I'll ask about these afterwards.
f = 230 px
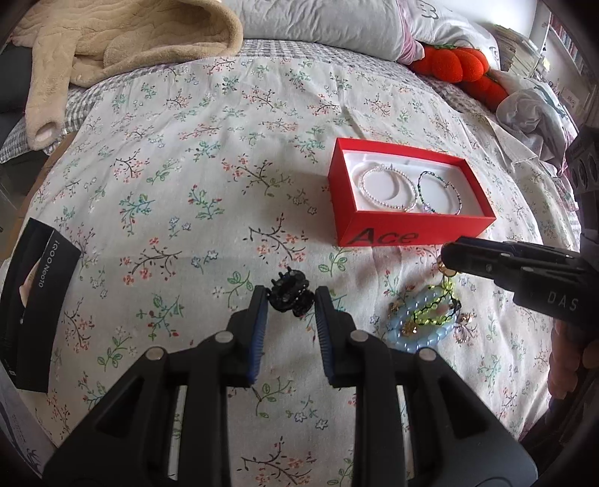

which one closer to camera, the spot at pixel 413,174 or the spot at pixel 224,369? The spot at pixel 224,369.
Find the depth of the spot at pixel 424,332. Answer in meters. About 0.168 m.
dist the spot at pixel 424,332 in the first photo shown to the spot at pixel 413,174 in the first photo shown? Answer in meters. About 0.164 m.
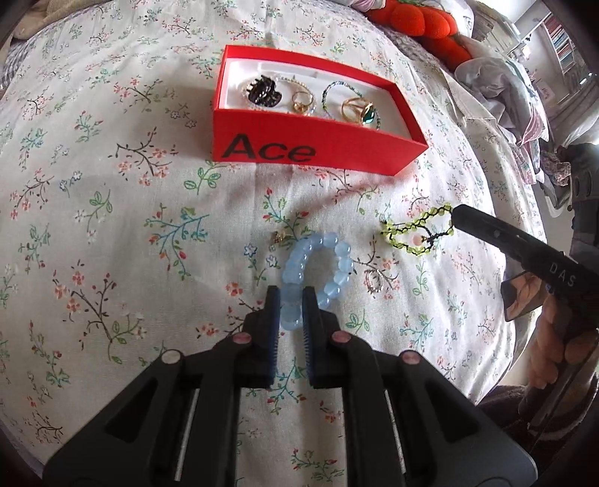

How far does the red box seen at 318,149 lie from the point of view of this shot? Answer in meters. About 0.168 m.
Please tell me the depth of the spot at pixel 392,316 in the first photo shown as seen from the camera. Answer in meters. About 0.183 m.
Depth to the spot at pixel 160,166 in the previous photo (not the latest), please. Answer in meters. About 0.235 m.
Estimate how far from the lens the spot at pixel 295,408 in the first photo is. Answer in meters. About 0.135 m.
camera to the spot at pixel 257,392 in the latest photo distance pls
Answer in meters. About 0.123 m.
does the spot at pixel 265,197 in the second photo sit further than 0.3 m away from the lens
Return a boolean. False
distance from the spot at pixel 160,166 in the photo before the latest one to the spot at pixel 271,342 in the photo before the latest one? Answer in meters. About 0.227 m.
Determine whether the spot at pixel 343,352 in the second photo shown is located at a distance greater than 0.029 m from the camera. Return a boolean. True
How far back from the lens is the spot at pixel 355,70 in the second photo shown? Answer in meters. About 0.177 m.
